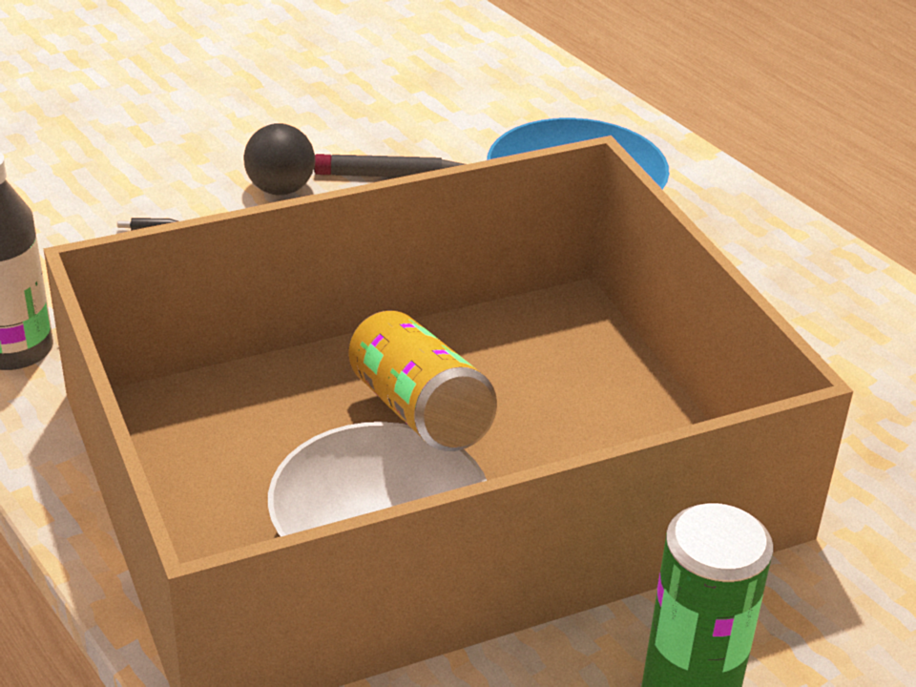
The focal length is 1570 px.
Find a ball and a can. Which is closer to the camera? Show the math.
Ball: at (279, 158), depth ≈ 121.3 cm
Can: at (423, 381), depth ≈ 92.9 cm
Compare the depths: 92.9 < 121.3
Answer: can
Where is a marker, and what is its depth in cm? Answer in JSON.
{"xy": [378, 165], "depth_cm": 126.7}
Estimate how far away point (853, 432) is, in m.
1.050
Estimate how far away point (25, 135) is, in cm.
131.1
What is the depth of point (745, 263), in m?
1.200
